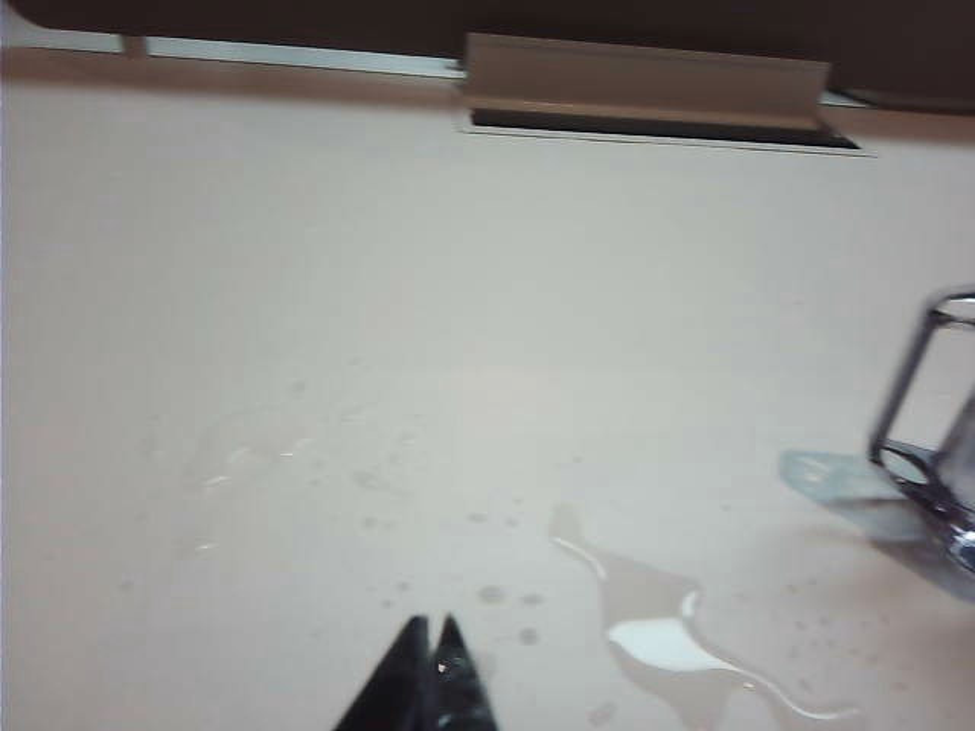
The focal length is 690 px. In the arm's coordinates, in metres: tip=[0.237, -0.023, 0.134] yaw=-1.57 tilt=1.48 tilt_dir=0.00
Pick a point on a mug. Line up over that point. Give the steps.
Mug: pixel (933, 427)
Spot straight below the gripper: below the image
Gap right in the image ≈ 0.226 m
Gap up in the image ≈ 0.209 m
Image right, in the arm's axes = (cos(yaw), sin(yaw)) = (cos(-1.57), sin(-1.57)) = (0.001, -1.000)
Image up, in the arm's axes = (-sin(yaw), cos(yaw)) = (1.000, 0.001)
Move = gap right * image right + gap up * image up = 0.226 * (0.001, -1.000) + 0.209 * (1.000, 0.001) = (0.209, -0.226) m
New position = tip + move = (0.237, -0.023) + (0.209, -0.226) = (0.446, -0.249) m
Distance to move = sqrt(0.209^2 + (-0.226)^2) = 0.308 m
Lined up to begin with (within 0.02 m)? 0.308 >= 0.02, so no
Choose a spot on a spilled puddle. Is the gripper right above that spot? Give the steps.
Spilled puddle: pixel (671, 640)
Spot straight below the gripper: below the image
Gap right in the image ≈ 0.075 m
Gap up in the image ≈ 0.085 m
Image right, in the arm's axes = (cos(yaw), sin(yaw)) = (cos(-1.57), sin(-1.57)) = (0.001, -1.000)
Image up, in the arm's axes = (-sin(yaw), cos(yaw)) = (1.000, 0.001)
Move = gap right * image right + gap up * image up = 0.075 * (0.001, -1.000) + 0.085 * (1.000, 0.001) = (0.085, -0.075) m
New position = tip + move = (0.237, -0.023) + (0.085, -0.075) = (0.322, -0.098) m
Distance to move = sqrt(0.085^2 + (-0.075)^2) = 0.113 m
Lined up (within 0.02 m)? 0.113 >= 0.02, so no
